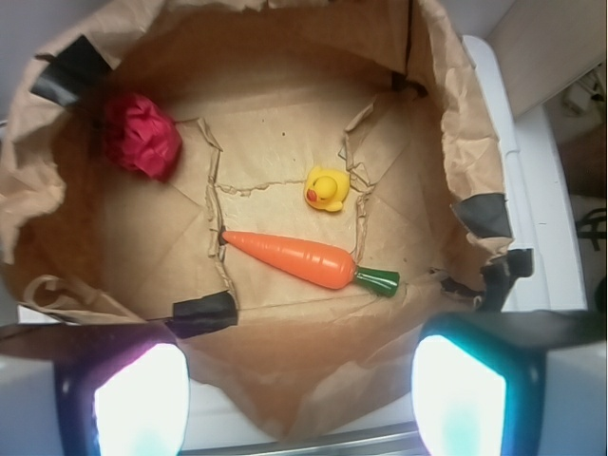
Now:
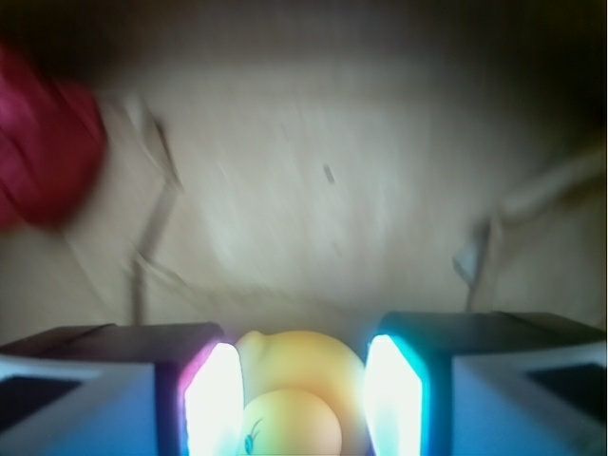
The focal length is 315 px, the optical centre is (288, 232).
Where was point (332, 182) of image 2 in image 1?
[286, 134]
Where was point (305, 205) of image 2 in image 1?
[277, 145]
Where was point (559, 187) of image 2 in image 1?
[358, 116]
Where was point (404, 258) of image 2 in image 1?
[318, 156]
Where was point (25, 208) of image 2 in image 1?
[166, 164]
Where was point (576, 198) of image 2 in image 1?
[372, 120]
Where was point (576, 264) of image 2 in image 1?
[378, 143]
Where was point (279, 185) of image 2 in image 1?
[265, 140]
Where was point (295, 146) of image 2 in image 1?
[268, 123]
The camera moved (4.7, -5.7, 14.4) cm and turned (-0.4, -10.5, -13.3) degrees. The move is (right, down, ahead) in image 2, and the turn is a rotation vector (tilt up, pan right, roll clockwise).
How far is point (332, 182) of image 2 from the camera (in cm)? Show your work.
Match in image 1: (286, 134)
Lens distortion: small
Without the rotation = (286, 134) rotated by (0.4, 10.5, 13.3) degrees = (368, 138)
Parallax in y = 138 - 182 = -44 px
Pixels from centre = 138 - 232 = -94 px
Depth = (focal length * move down - pixels from centre * move ahead) / parallax = (315 * (-5.7) - (-94) * 14.4) / (-44) = (-1795.5 - (-1353.6)) / (-44) = -441.9 / (-44) = 10.0 cm
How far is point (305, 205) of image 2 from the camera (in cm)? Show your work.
Match in image 1: (277, 145)
Lens distortion: small
Without the rotation = (277, 145) rotated by (0.4, 10.5, 13.3) degrees = (356, 148)
Parallax in y = 148 - 205 = -57 px
Pixels from centre = 148 - 232 = -84 px
Depth = (focal length * move down - pixels from centre * move ahead) / parallax = (315 * (-5.7) - (-84) * 14.4) / (-57) = (-1795.5 - (-1209.6)) / (-57) = -585.9 / (-57) = 10.3 cm
